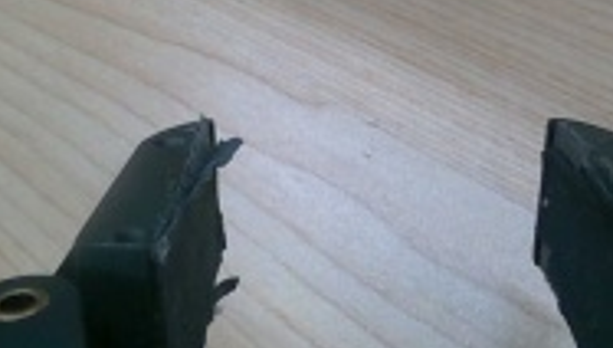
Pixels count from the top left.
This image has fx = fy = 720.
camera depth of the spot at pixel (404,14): 173 millimetres
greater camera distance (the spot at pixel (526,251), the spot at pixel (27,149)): the spot at pixel (27,149)
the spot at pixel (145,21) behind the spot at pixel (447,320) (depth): 51 millimetres
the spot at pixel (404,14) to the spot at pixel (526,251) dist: 65 millimetres
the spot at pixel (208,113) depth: 174 millimetres
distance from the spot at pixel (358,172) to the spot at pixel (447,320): 37 millimetres
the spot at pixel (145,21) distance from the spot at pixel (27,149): 45 millimetres
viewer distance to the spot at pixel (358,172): 158 millimetres
